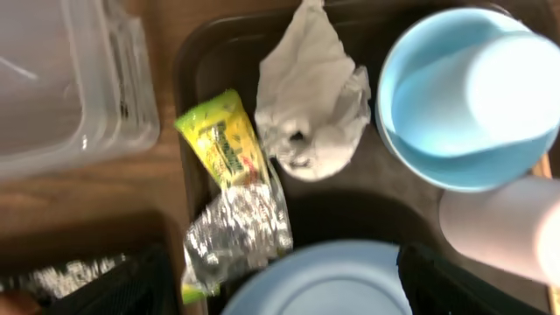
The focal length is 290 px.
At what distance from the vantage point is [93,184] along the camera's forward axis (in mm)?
238

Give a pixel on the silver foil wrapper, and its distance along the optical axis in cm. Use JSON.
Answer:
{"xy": [241, 225], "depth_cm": 21.6}

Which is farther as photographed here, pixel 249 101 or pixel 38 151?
pixel 249 101

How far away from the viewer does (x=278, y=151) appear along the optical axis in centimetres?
20.5

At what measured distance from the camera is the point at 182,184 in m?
0.237

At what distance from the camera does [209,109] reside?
8.09 inches

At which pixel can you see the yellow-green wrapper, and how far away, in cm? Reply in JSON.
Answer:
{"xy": [219, 139], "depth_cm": 21.3}

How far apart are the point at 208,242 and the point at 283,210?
0.198 ft

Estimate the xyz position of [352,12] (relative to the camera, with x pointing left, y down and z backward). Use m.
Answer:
(-0.058, -0.120, -0.233)

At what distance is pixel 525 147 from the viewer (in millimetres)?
184

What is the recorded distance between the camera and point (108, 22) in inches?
6.77

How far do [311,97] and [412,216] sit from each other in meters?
0.127

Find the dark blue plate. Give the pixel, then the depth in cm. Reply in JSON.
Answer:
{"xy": [324, 282], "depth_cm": 22.7}

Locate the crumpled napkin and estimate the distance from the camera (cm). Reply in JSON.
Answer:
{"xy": [311, 104], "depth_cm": 20.0}

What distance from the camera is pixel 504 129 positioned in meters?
0.147

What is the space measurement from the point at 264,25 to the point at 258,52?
0.071ft

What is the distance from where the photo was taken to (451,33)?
0.640 feet

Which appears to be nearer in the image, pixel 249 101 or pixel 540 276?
pixel 540 276

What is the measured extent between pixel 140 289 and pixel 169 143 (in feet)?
0.576

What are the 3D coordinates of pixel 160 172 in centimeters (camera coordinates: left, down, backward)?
(10.2, 1.2, -23.7)

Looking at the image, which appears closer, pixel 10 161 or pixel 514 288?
pixel 10 161
